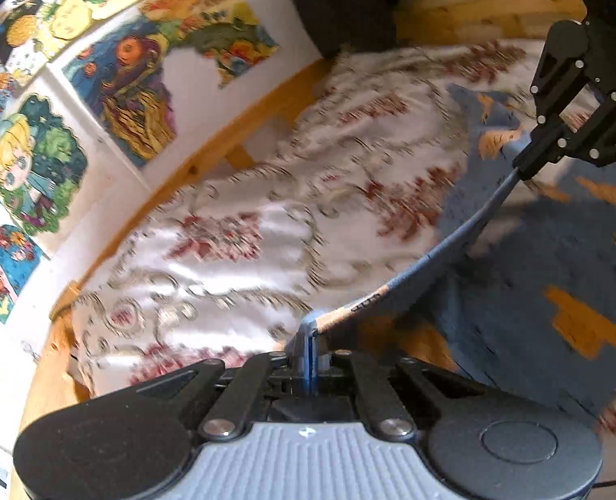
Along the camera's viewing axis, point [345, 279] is 35 cm out.
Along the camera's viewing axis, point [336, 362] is 11 cm out.
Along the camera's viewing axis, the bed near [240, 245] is 40 cm out.
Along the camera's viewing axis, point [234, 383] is 8 cm out.
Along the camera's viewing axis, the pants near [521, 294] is 21 cm out.
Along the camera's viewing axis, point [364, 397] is 7 cm out.
